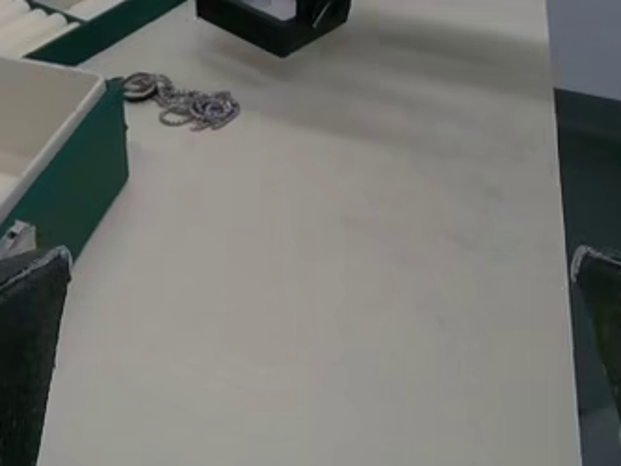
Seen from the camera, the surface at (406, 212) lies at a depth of 36 centimeters.
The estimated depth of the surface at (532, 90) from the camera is 45 centimeters.
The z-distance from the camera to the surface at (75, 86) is 32 centimeters.
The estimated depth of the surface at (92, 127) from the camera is 30 centimeters.
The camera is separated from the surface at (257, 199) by 36 centimeters.
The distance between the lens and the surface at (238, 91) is 42 centimeters.
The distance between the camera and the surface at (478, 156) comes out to 39 centimeters.
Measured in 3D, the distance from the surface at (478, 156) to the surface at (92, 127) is 20 centimeters.
